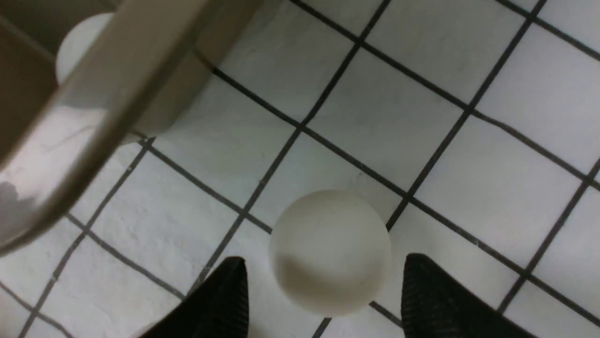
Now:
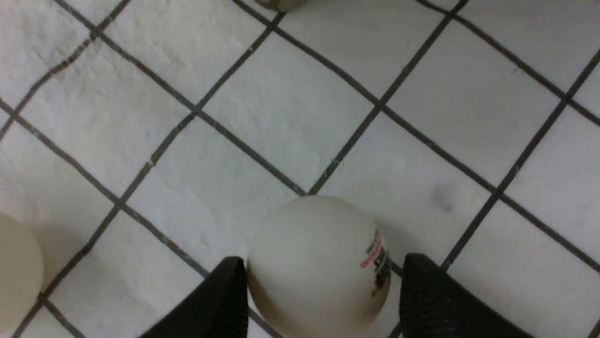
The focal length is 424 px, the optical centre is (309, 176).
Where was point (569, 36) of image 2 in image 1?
[431, 125]
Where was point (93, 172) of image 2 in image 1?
[5, 290]
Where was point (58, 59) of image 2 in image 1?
out of view
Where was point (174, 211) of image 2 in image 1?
[74, 323]
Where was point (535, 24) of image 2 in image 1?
[396, 116]
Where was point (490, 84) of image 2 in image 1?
[352, 183]
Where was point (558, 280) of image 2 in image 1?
out of view
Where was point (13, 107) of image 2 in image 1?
out of view
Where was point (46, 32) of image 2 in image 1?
out of view
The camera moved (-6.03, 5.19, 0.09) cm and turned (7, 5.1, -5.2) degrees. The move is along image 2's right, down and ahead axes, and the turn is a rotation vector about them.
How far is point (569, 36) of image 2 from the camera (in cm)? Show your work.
Match in image 1: (431, 125)
Lens distortion: small
With the camera's turn undone = (431, 125) rotated by (-7, -5.1, 5.2) degrees = (392, 187)
Disparity in x = 392 - 569 = -177 px
Pixels from centre = 392 - 309 = 83 px
Depth = (focal length × move right - pixels from centre × move ahead) / disparity = (424 × (-6.03) - 83 × 0.09) / (-177) = (-2556.72 - 7.47) / (-177) = -2564.19 / (-177) = 14.5 cm
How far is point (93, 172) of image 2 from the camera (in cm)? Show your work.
Match in image 1: (5, 290)
Lens distortion: small
With the camera's turn undone = (5, 290) rotated by (-7, -5.1, 5.2) degrees = (-83, 325)
Disparity in x = -83 - 93 = -176 px
Pixels from centre = -83 - 309 = -392 px
Depth = (focal length × move right - pixels from centre × move ahead) / disparity = (424 × (-6.03) - (-392) × 0.09) / (-176) = (-2556.72 - (-35.28)) / (-176) = -2521.44 / (-176) = 14.3 cm
